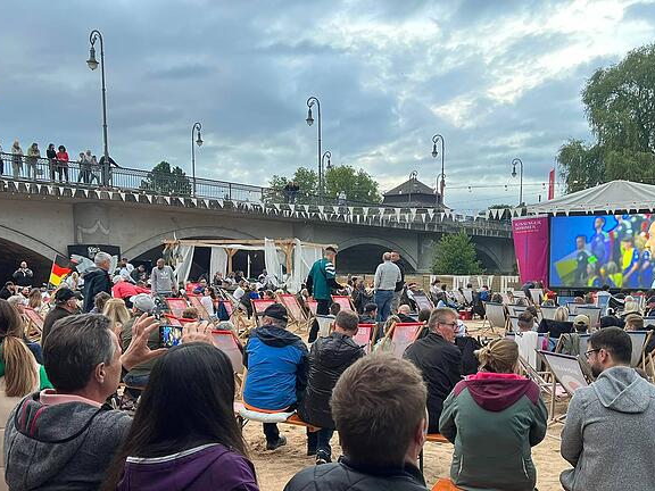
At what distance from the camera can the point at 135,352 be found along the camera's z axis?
2221 mm

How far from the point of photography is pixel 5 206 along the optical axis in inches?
844

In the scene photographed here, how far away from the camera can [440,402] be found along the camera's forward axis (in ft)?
13.0

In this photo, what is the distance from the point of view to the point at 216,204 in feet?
86.3

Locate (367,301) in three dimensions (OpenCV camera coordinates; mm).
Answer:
(898, 1248, 13014)

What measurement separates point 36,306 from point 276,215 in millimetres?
18654

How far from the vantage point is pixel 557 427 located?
584cm

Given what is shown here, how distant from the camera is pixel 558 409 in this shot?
21.2 feet

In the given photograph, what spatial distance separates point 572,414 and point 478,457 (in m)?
0.55

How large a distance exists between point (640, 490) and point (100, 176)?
22763 millimetres

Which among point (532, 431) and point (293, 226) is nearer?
point (532, 431)

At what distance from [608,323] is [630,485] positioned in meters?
5.13

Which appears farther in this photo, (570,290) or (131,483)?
(570,290)

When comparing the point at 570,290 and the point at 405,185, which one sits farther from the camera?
the point at 405,185

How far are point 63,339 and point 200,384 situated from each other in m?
0.54

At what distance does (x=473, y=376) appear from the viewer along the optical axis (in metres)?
3.02

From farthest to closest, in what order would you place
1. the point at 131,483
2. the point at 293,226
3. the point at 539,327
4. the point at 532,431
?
the point at 293,226 > the point at 539,327 > the point at 532,431 > the point at 131,483

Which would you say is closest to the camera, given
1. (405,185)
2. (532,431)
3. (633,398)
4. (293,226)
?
(633,398)

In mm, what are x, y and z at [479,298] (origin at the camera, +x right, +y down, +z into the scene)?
(4351, 1516, 16702)

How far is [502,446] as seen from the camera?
2813 mm

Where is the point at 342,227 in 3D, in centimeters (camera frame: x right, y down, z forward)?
(91, -102, 3424)

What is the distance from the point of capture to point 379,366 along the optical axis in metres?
1.41

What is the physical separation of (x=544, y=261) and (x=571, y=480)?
18065 mm
